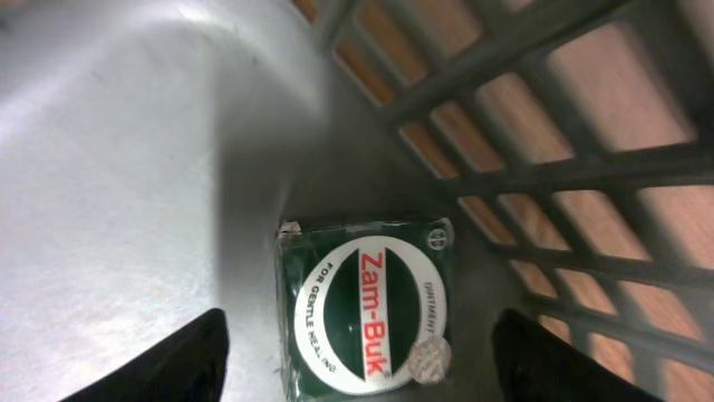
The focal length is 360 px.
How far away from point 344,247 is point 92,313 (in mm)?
93

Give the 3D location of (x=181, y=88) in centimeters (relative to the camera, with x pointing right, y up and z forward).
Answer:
(-6.7, 4.2, 13.5)

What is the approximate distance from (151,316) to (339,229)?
78 mm

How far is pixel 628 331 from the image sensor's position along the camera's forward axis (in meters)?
0.116

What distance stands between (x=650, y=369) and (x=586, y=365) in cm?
7.6

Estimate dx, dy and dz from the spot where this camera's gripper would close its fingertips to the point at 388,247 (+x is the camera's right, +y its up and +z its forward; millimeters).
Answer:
(11, 18, 33)

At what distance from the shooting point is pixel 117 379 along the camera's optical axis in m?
0.063

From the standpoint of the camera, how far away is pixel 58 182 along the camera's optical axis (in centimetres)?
12.5

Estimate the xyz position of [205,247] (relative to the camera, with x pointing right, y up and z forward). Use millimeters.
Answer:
(-59, -17, 138)

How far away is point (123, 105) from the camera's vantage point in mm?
130

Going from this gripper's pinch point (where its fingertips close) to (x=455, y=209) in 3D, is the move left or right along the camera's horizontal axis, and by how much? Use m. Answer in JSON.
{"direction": "right", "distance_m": 0.041}

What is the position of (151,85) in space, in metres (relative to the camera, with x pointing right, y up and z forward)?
(-0.077, 0.043, 0.132)

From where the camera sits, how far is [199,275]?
0.137 metres

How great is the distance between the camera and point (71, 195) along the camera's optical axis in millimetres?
126

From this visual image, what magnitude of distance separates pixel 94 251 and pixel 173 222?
0.091 ft

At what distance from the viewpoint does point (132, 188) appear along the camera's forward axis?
13.1 cm

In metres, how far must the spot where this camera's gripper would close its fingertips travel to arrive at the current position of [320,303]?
0.032

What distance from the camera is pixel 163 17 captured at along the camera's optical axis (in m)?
0.131

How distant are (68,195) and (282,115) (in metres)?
0.081

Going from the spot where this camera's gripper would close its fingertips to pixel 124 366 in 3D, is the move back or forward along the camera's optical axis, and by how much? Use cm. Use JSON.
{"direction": "back", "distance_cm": 2.8}

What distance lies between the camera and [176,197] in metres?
0.135

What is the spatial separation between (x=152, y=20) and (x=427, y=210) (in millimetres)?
129
